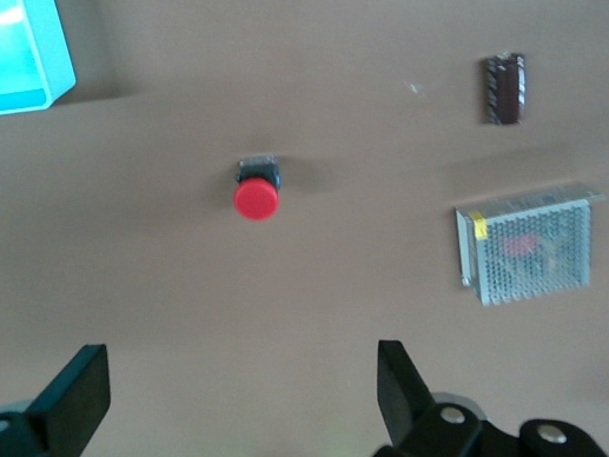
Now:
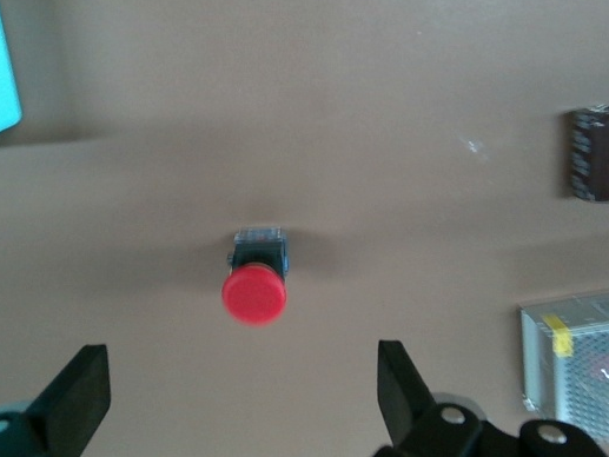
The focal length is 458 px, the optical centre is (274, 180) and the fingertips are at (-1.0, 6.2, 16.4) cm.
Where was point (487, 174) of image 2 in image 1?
[425, 109]
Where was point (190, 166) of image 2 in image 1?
[204, 112]
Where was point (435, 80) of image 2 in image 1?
[383, 39]
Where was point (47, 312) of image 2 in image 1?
[100, 232]
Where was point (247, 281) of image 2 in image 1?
[251, 189]
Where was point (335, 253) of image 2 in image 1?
[315, 173]
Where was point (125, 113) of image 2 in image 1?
[153, 74]
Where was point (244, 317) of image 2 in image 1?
[249, 215]
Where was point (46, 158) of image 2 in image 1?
[95, 111]
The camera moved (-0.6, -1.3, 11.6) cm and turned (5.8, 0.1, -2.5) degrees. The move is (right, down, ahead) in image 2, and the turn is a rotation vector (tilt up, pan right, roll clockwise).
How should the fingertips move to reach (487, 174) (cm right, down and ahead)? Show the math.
Same point in image 1: (425, 109)
Lens distortion: small
With the camera's turn undone = (425, 109) rotated by (-5.8, -0.1, 2.5) degrees = (425, 162)
Disparity in x = 425 − 487 = -62 px
Pixels from centre = 425 − 274 = 151 px
Depth = (focal length × move right − pixels from centre × move ahead) / disparity = (458 × (-0.6) − 151 × 11.6) / (-62) = (-274.8 − 1751.6) / (-62) = -2026.4 / (-62) = 32.7 cm
Right of the camera = (x − centre x) × depth / focal length = (487 − 274) × 32.7 / 458 = 15.2 cm
Down from the camera = (y − centre y) × depth / focal length = (174 − 180) × 32.7 / 458 = -0.4 cm
From the fingertips = (right, down, depth) − fingertips = (15.2, -0.4, 32.7) − (-1.0, 6.2, 16.4) = (16.2, -6.6, 16.3) cm
Would the fingertips close on that exact spot? no
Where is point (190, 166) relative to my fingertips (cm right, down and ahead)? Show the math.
Same point in image 1: (204, 112)
Lens distortion: small
With the camera's turn undone = (204, 112) rotated by (-5.8, -0.1, 2.5) degrees = (206, 156)
Disparity in x = 206 − 190 = 16 px
Pixels from centre = 206 − 274 = -68 px
Depth = (focal length × move right − pixels from centre × move ahead) / disparity = (458 × (-0.6) − (-68) × 11.6) / 16 = (-274.8 − (-788.8)) / 16 = 514 / 16 = 32.1 cm
Right of the camera = (x − centre x) × depth / focal length = (190 − 274) × 32.1 / 458 = -5.9 cm
Down from the camera = (y − centre y) × depth / focal length = (166 − 180) × 32.1 / 458 = -1.0 cm
From the fingertips = (right, down, depth) − fingertips = (-5.9, -1.0, 32.1) − (-1.0, 6.2, 16.4) = (-4.9, -7.2, 15.7) cm
Would the fingertips close on that exact spot? no
